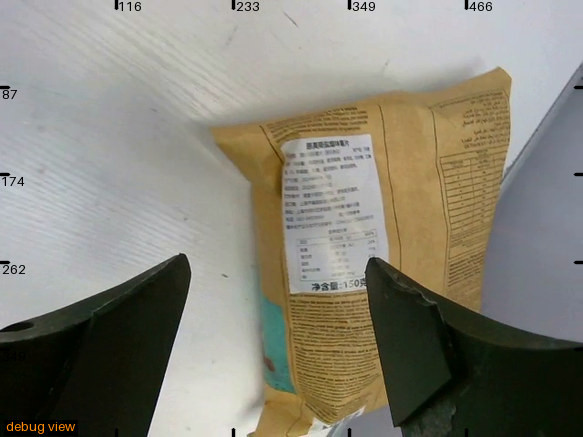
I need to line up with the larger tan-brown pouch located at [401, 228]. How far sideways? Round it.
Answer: Looks like 3 in to the right.
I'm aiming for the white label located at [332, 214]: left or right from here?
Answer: Right, as far as I can tell.
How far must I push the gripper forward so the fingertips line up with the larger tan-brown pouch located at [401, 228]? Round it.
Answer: About 2 in, forward only.
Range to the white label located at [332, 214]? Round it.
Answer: 8 in or so.
